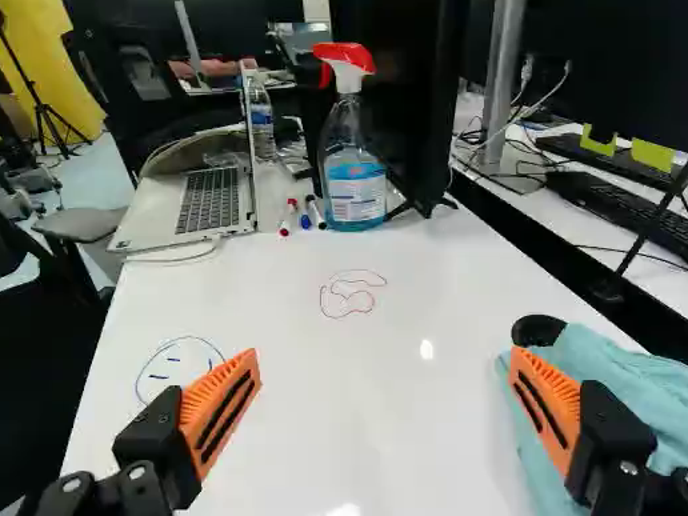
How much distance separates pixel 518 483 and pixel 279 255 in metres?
0.431

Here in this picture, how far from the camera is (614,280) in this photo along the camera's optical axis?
0.416 metres

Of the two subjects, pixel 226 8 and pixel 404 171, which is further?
pixel 226 8

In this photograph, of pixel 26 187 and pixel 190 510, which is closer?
pixel 190 510

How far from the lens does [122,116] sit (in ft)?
4.368

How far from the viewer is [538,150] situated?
844mm

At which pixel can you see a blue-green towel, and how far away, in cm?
(671,412), 21.7 cm

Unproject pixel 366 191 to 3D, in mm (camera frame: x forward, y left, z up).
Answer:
(534, -38, 108)

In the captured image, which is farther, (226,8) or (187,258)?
(226,8)

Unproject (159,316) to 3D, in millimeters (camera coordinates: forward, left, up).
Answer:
(437, 236, -77)

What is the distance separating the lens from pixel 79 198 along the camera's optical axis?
265.1 centimetres

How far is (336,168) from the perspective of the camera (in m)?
0.516

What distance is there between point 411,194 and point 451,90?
16.7 centimetres

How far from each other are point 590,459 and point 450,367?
9.69 inches

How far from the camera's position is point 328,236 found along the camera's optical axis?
569 mm

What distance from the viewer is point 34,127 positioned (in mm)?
3433

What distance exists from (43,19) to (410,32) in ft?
14.132

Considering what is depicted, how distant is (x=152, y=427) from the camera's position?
114 millimetres
